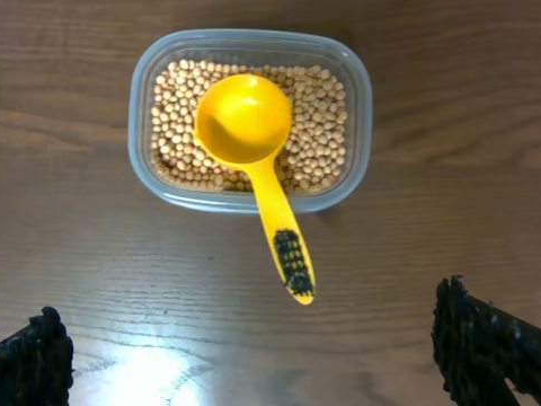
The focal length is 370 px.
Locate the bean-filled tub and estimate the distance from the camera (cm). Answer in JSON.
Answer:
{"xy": [357, 113], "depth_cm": 25.0}

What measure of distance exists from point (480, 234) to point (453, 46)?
0.547ft

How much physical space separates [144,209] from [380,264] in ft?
0.69

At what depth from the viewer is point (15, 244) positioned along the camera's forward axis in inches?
11.78

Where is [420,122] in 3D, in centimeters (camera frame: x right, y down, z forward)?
(13.1, -7.1, 33.3)

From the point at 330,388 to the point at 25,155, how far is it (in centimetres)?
33.5

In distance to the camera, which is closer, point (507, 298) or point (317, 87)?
point (317, 87)

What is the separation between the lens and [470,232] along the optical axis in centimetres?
33.7

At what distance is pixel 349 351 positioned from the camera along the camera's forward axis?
32.6 cm

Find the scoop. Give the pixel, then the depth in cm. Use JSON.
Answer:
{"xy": [244, 113], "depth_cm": 25.4}

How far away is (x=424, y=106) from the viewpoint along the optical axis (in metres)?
0.33

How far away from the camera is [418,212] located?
0.33 m

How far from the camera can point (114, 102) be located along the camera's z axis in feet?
1.00

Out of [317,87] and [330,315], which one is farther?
[330,315]

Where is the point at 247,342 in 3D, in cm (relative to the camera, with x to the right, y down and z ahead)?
(-2.1, 12.1, 31.7)

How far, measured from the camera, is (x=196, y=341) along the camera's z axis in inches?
12.32

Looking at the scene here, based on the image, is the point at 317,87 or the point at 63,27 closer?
the point at 317,87

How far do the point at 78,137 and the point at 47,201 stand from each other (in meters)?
0.06

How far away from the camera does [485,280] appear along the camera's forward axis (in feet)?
1.11
